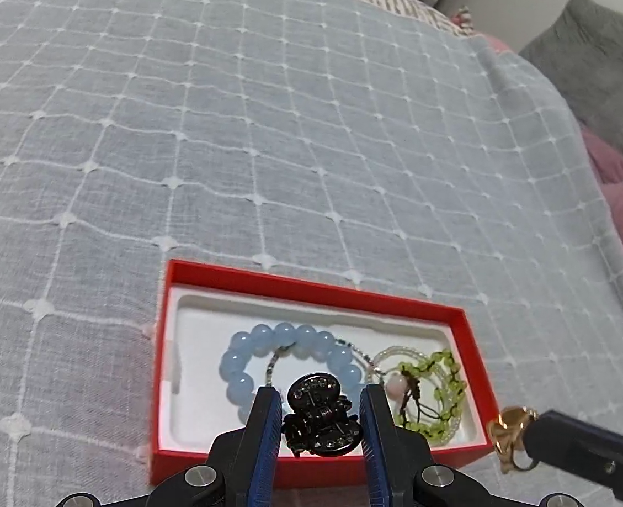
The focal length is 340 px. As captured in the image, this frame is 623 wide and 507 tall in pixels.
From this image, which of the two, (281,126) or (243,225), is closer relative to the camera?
(243,225)

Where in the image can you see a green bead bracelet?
(441, 396)

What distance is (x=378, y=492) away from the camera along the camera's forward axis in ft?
0.243

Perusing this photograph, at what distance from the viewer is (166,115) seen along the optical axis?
36.9 cm

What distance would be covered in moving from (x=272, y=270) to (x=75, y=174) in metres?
0.172

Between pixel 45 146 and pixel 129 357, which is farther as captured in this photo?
pixel 45 146

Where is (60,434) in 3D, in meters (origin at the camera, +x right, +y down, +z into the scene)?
(-0.119, 0.082, 0.146)

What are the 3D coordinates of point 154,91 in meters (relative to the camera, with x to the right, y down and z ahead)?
(-0.176, -0.183, 0.398)

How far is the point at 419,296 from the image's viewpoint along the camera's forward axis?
1.070 ft

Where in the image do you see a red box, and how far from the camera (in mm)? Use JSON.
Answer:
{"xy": [303, 468], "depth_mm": 149}

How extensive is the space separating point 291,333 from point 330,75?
52.3 centimetres

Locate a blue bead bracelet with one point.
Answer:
[259, 352]

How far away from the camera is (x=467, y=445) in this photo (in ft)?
0.625

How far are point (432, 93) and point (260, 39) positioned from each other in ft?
1.049

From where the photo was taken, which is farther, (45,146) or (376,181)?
(376,181)

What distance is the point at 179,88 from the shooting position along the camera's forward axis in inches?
16.68

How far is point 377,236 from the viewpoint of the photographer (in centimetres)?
36.3

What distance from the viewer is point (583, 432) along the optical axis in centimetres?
11.1

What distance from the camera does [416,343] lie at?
227mm

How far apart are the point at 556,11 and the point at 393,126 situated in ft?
4.632
